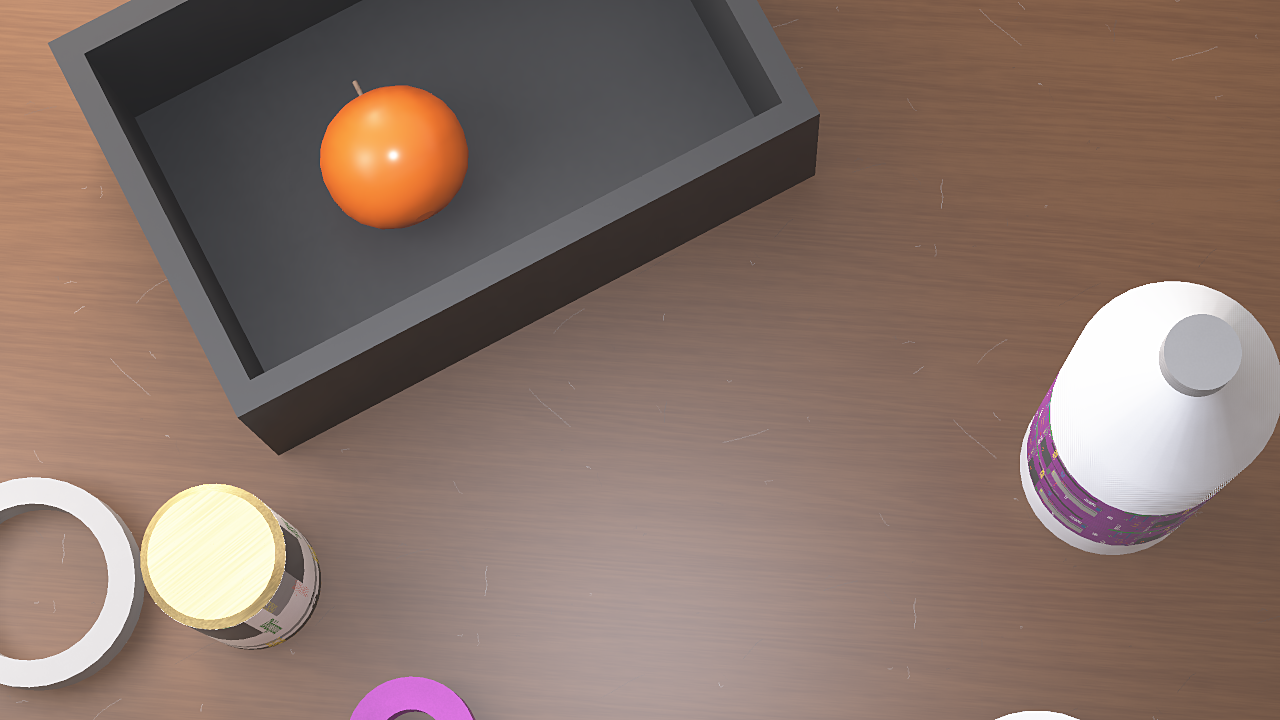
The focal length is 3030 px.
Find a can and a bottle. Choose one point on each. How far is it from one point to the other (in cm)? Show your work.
Can: pixel (230, 567), depth ≈ 136.0 cm
Bottle: pixel (1150, 417), depth ≈ 120.8 cm
Difference across the image ≈ 39.4 cm
Depth difference = 136.0 − 120.8 = 15.2 cm
Distance = √(difference across the image² + depth difference²) = √(39.4² + 15.2²) = 42.2 cm
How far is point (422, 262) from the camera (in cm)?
150.3
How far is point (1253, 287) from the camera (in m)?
1.49
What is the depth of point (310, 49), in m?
1.52
